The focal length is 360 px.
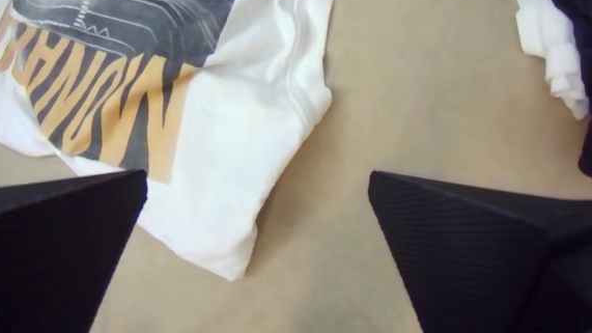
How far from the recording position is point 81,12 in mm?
304

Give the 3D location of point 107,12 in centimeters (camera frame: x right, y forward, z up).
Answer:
(-19.0, 29.7, 14.8)

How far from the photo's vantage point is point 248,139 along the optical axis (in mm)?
245

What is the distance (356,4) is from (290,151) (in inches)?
5.11

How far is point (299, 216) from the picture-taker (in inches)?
10.99

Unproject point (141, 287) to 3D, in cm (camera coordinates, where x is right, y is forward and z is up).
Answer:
(-14.3, 30.8, -12.4)

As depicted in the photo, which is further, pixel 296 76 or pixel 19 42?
pixel 19 42

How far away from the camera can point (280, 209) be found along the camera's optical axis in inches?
11.07

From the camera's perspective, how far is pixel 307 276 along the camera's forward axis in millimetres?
281

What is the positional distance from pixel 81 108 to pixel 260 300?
234 mm

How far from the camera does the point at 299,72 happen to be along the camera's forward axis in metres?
0.268

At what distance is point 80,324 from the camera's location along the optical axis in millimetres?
69

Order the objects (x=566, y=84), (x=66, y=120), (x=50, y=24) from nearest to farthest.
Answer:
1. (x=566, y=84)
2. (x=66, y=120)
3. (x=50, y=24)

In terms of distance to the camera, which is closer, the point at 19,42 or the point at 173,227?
the point at 173,227

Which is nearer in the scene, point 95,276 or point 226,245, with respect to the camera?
point 95,276

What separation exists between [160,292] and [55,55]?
0.888 ft

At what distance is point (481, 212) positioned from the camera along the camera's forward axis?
62mm

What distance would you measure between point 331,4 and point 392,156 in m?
0.128

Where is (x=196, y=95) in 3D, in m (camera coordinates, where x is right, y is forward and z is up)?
(-0.073, 0.251, 0.051)

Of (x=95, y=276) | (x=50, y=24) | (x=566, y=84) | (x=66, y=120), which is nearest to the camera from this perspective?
(x=95, y=276)

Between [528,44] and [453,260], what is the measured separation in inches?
9.68

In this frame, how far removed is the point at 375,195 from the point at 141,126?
21.1 centimetres

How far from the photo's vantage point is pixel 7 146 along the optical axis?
1.097 feet
